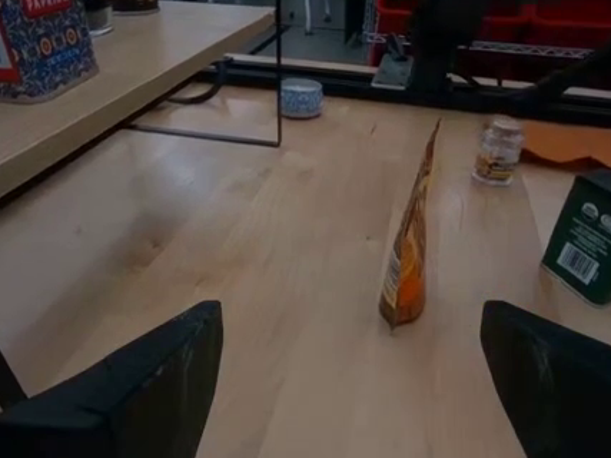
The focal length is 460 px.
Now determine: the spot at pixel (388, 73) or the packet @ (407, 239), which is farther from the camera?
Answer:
The spot at pixel (388, 73)
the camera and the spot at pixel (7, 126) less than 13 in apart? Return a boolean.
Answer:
True
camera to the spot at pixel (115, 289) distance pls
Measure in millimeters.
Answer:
About 344 mm
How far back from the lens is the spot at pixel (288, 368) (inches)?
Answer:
About 11.3 in
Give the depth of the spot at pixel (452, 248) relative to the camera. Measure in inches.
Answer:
About 15.5 in
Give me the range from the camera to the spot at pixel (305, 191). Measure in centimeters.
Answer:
About 46.7 cm
